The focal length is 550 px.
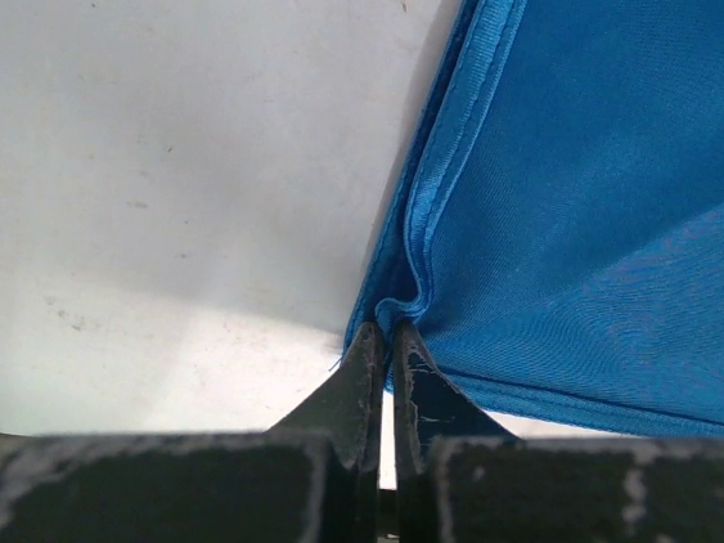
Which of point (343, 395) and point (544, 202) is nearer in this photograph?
point (343, 395)

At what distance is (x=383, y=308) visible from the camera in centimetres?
14.5

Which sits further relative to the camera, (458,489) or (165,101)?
(165,101)

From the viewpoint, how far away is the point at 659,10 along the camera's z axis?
0.360 feet

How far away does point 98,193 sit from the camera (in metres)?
0.12

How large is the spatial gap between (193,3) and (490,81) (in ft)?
0.19

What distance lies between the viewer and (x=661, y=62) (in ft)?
0.38

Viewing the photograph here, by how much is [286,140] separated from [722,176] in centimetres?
10.9

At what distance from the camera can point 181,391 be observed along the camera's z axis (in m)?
0.16

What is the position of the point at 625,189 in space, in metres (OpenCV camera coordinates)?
(0.066, -0.020, 0.133)

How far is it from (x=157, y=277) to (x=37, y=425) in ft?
0.21

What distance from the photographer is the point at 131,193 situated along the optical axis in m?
0.12

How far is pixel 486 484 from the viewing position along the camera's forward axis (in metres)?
0.03

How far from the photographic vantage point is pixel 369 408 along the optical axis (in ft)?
0.29

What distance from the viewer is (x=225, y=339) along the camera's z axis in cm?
14.8

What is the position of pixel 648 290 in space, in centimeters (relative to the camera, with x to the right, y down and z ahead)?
(8.3, 0.5, 15.4)

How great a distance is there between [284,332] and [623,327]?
0.327ft

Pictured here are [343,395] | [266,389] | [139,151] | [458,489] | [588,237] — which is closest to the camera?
[458,489]

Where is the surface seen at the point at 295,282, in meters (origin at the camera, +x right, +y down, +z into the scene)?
(-0.016, 0.003, 0.140)

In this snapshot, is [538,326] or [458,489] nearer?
[458,489]

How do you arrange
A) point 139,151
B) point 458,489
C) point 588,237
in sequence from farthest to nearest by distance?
1. point 588,237
2. point 139,151
3. point 458,489

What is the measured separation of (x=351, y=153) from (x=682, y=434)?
166 mm

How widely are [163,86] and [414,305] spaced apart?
7.7 cm
